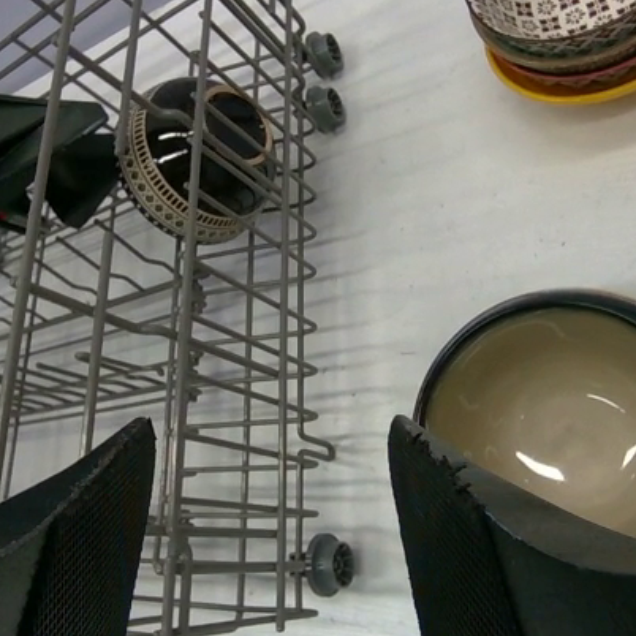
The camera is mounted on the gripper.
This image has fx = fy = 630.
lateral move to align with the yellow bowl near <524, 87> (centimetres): 13.7 to the right
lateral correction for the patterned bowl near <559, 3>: right
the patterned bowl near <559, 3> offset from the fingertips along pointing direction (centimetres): 25.0
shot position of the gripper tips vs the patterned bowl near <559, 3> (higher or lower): lower
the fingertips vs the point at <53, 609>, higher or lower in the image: higher
